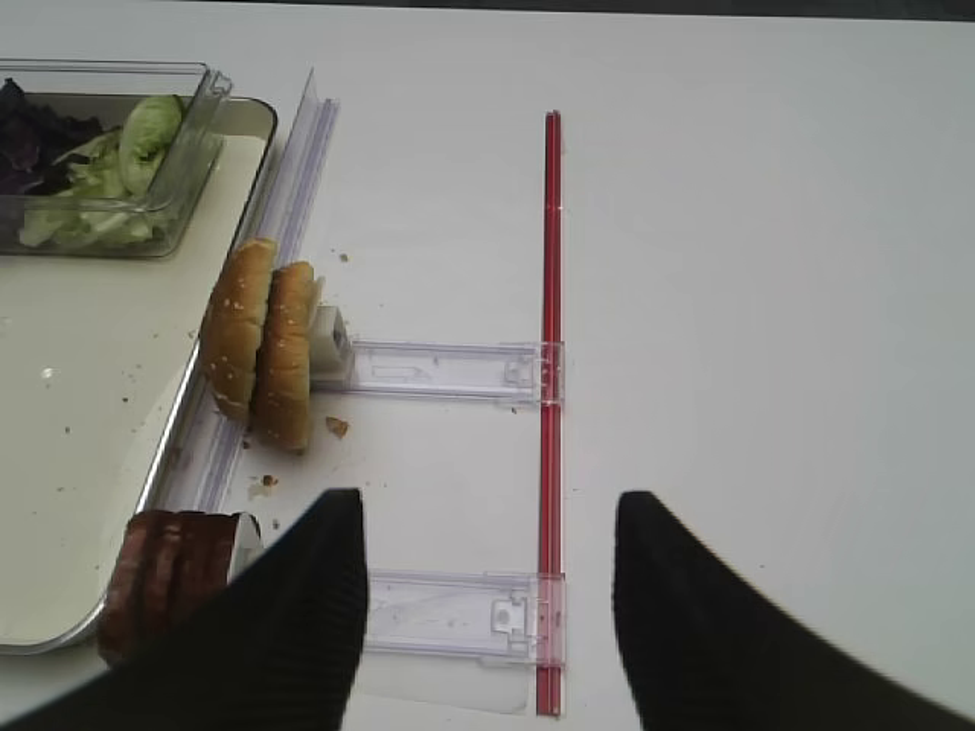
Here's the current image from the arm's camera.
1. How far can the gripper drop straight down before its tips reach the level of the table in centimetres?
The tips are 22.0 cm up.
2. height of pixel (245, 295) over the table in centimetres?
It's 9.4 cm up.
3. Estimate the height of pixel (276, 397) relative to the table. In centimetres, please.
It's 5.7 cm up.
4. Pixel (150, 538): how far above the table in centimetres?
Its height is 6.3 cm.
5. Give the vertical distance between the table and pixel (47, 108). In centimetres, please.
It's 2.2 cm up.
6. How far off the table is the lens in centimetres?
It's 33.6 cm up.
